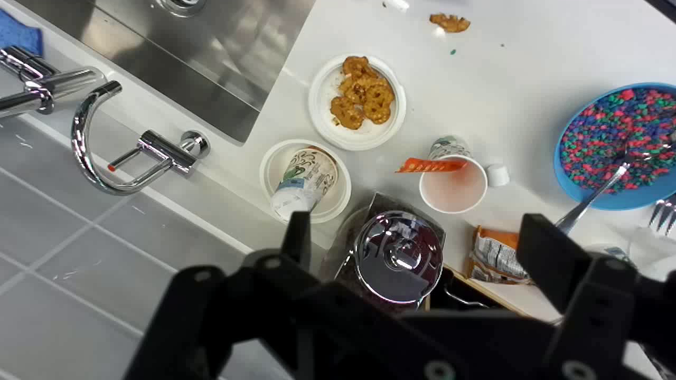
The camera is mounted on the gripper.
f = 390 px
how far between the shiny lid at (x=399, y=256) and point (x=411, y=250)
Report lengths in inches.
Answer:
0.8 in.
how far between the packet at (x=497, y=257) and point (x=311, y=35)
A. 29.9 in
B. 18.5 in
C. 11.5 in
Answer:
B
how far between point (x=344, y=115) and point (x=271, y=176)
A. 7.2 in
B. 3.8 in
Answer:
A
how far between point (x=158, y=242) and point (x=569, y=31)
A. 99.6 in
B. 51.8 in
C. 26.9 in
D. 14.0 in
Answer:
C
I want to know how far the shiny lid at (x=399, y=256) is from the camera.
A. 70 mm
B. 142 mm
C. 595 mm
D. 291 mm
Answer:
C
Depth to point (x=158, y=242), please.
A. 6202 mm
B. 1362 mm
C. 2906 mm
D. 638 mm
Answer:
D
